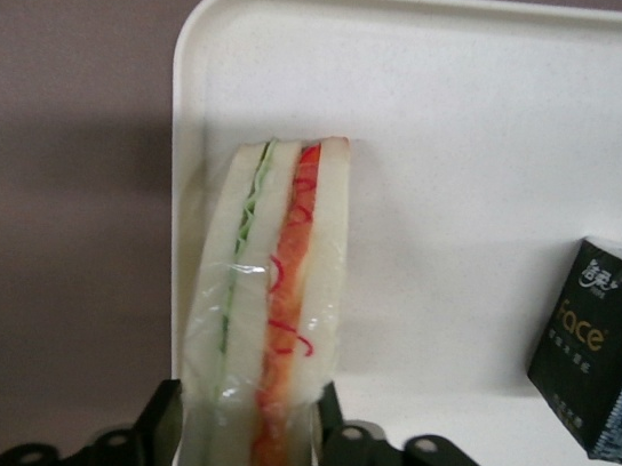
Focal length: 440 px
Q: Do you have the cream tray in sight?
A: yes
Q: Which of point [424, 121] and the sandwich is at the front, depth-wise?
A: sandwich
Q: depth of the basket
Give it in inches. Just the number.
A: basket not found
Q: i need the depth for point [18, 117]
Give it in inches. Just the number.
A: 7.6
